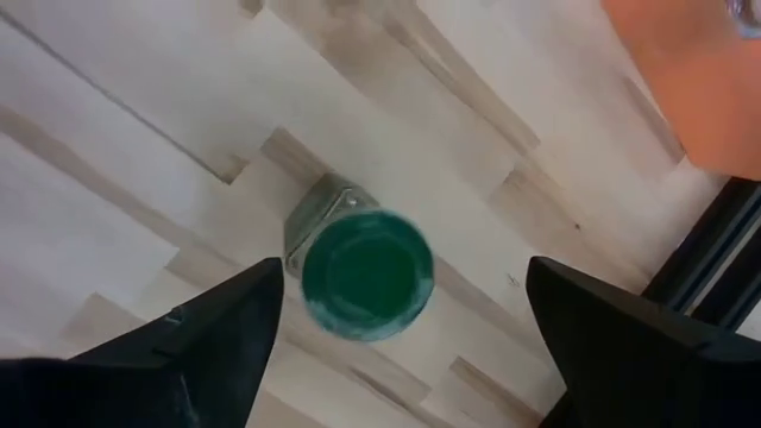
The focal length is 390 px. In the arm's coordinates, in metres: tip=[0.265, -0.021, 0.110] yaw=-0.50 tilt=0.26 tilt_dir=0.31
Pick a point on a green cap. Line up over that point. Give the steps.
Green cap: pixel (365, 274)
Going straight down, the gripper lands at: (403, 260)
Offset right in the image ~ -0.012 m
Offset up in the image ~ -0.004 m
Image right, in the arm's axes = (cos(yaw), sin(yaw)) = (cos(-0.50), sin(-0.50)) = (0.878, -0.479)
Image up, in the arm's axes = (-sin(yaw), cos(yaw)) = (0.479, 0.878)
Move = offset right * image right + offset up * image up = -0.012 * (0.878, -0.479) + (-0.004) * (0.479, 0.878) = (-0.012, 0.002) m
Target = tip + move = (0.265, -0.021) + (-0.012, 0.002) = (0.253, -0.019) m
Distance to move = sqrt((-0.012)**2 + 0.002**2) = 0.012 m
Lined up before moving (within 0.02 m)? 0.012 < 0.02, so yes
